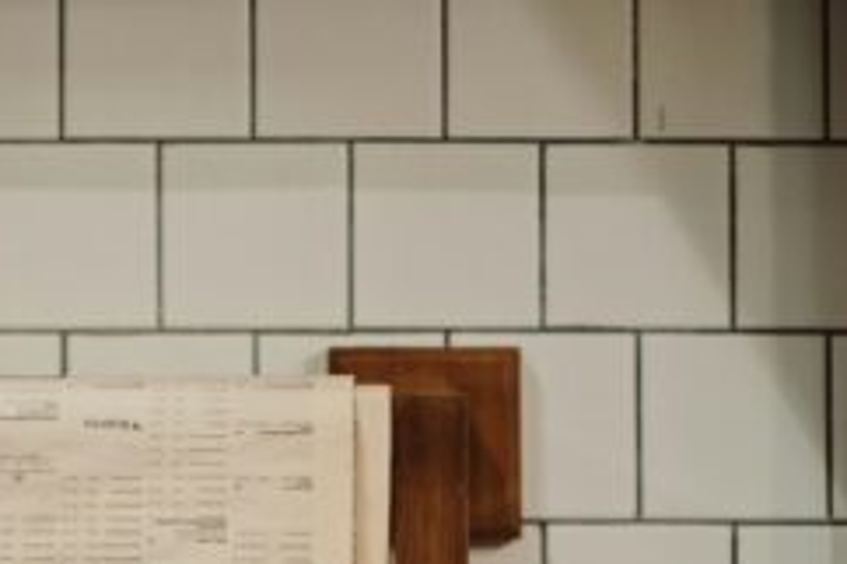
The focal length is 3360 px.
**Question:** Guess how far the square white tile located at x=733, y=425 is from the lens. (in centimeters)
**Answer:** Somewhere near 189.5 centimeters.

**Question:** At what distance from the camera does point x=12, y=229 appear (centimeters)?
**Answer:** It's roughly 189.5 centimeters from the lens.

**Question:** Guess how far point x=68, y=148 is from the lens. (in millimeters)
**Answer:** Approximately 1895 millimeters.

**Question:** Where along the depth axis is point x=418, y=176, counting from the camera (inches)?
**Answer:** 74.5 inches, roughly.

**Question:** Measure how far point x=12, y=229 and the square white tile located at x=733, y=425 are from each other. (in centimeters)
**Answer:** They're about 42.2 centimeters apart.

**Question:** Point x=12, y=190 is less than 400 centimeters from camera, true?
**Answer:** yes

